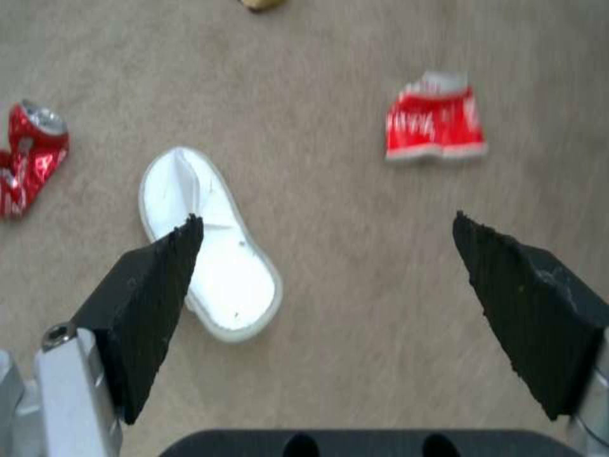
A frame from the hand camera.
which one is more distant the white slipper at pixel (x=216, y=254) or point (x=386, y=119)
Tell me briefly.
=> Point (x=386, y=119) is the farther one.
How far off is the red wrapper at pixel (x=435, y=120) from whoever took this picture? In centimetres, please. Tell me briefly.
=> About 46.8 cm.
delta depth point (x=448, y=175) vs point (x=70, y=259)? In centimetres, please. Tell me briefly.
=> By about 8.1 cm.
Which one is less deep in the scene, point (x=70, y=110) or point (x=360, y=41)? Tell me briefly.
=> Point (x=70, y=110) is nearer the lens.
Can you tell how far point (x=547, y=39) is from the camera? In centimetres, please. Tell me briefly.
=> Roughly 61.4 cm.
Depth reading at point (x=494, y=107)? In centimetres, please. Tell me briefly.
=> I'd say 53.0 cm.
